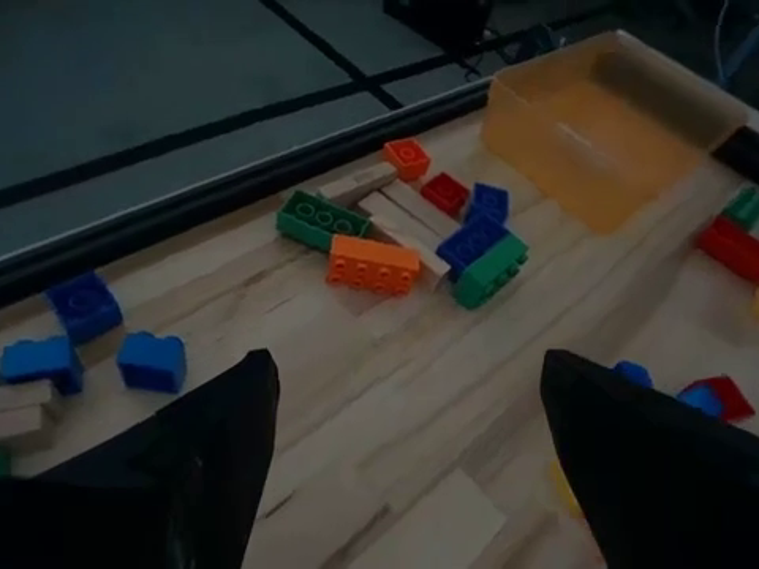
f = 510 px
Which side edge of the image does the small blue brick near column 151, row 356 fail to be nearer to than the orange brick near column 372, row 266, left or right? right
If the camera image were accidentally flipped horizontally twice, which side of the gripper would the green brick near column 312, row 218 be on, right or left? left
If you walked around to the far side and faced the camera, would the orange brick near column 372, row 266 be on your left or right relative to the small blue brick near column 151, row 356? left
